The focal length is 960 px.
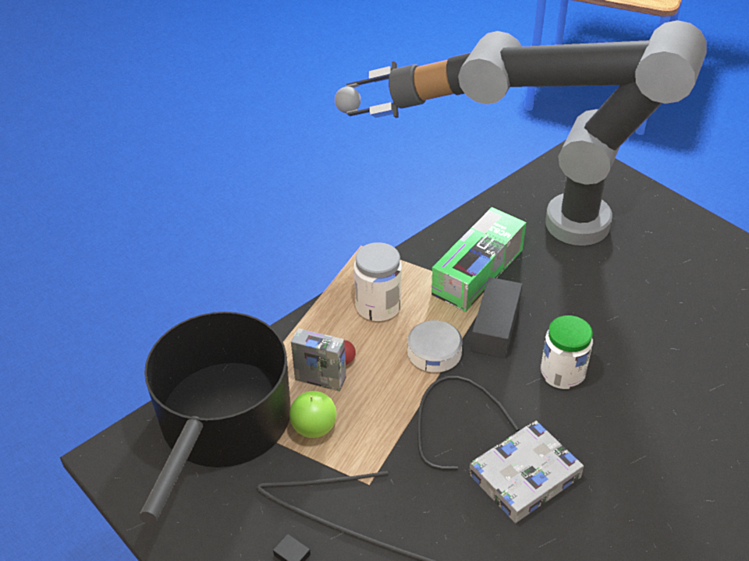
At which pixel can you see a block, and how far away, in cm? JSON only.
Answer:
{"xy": [291, 550], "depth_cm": 125.7}

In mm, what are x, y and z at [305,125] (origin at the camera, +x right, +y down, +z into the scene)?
(-233, -525, 3241)

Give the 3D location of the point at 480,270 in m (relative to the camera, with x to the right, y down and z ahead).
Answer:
(0.171, -0.016, 1.551)

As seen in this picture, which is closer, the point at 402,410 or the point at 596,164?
the point at 402,410

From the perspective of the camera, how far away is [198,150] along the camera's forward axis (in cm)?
314.7

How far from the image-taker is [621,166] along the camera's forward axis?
1.845m

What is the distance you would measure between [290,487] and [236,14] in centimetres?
280.3

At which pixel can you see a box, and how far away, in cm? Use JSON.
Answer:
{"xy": [525, 471], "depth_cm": 132.2}

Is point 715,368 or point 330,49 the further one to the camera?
point 330,49

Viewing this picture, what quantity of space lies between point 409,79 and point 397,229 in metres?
1.217

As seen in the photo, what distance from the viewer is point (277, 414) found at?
1.358m

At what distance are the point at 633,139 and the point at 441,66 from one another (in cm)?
169.0

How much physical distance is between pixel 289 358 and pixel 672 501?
1.975 ft

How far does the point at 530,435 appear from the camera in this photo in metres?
1.365

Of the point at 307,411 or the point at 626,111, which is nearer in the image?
the point at 307,411

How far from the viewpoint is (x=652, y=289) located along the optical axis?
5.280 ft

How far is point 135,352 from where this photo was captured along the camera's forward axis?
8.296 ft

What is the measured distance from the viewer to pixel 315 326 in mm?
1557

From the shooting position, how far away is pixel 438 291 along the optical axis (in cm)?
158.8
